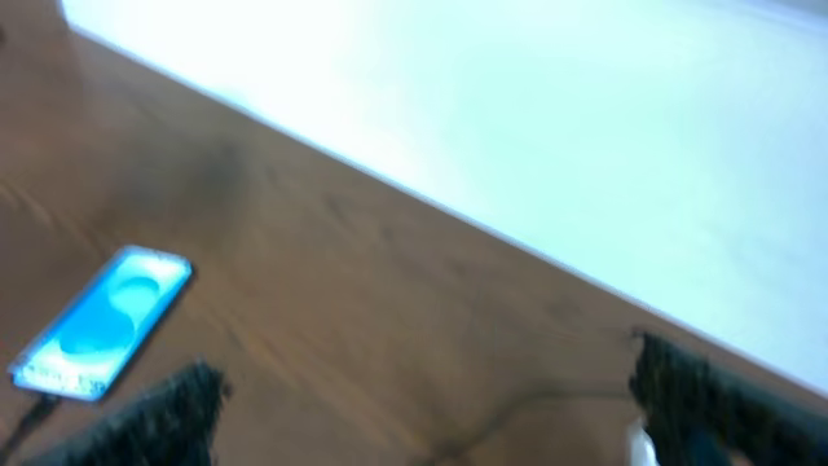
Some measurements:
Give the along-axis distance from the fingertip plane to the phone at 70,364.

Something like 19.6 centimeters.

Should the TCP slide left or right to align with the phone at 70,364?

Left.

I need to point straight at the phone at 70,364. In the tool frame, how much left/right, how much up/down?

The gripper should go 28.5 centimeters to the left and 17.4 centimeters down.

